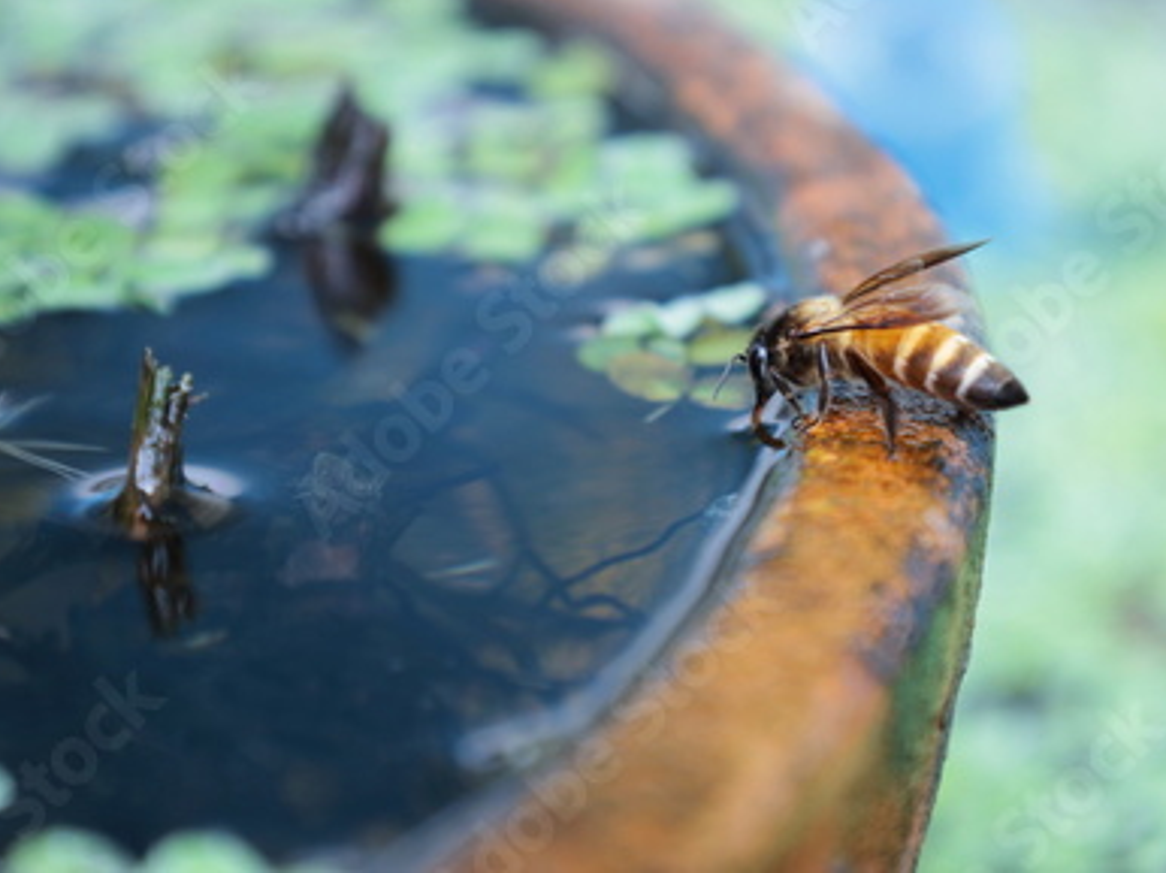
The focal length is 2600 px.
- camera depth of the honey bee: 16.1 cm.
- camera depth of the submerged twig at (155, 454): 16.1 cm.
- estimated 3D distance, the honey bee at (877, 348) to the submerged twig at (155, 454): 4.5 cm.
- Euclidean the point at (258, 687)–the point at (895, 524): 3.8 cm.
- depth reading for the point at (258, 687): 15.0 cm.
